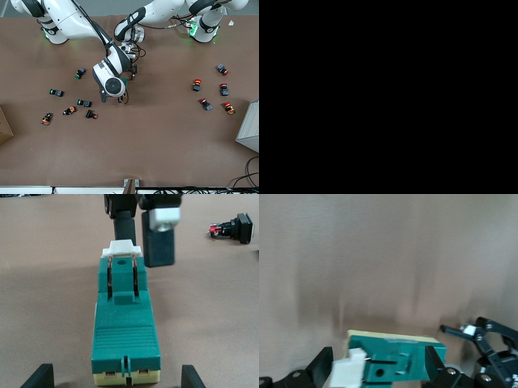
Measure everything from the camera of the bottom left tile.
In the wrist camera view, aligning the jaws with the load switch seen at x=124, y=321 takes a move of 1 cm right and 4 cm up.
